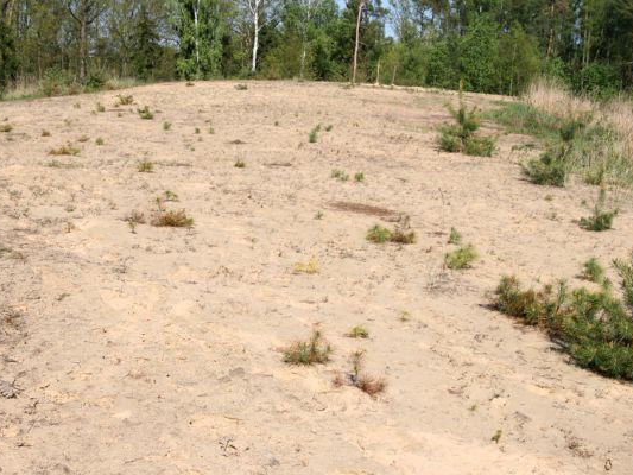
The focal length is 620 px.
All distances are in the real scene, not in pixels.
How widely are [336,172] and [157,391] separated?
566 cm

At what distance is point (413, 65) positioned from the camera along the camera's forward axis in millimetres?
40762

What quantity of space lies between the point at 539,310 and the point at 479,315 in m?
0.41

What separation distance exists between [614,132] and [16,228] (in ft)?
34.5

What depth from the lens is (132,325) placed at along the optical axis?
3.60 meters

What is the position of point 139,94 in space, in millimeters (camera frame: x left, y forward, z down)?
(4626, 16129, -3741)

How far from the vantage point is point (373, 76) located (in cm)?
3423

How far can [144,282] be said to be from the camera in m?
4.25

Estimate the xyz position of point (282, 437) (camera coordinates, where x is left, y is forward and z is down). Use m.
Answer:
(0.15, 2.73, 0.88)

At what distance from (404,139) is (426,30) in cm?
5401

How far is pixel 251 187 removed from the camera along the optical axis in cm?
735

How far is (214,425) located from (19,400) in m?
0.88

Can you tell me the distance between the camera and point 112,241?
4.98 metres

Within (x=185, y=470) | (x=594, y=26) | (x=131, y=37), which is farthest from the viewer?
(x=594, y=26)

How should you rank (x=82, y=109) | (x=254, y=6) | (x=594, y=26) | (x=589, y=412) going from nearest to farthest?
(x=589, y=412) < (x=82, y=109) < (x=254, y=6) < (x=594, y=26)

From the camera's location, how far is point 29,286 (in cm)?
388

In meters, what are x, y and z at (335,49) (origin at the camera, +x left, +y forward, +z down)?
(-1.16, 38.06, -11.54)

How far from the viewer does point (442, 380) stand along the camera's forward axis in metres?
3.42

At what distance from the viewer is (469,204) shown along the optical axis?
24.5 ft

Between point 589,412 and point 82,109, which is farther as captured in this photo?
point 82,109

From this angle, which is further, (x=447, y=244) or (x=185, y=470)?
(x=447, y=244)

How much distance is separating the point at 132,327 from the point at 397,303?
1859 mm

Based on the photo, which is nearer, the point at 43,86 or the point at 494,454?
the point at 494,454
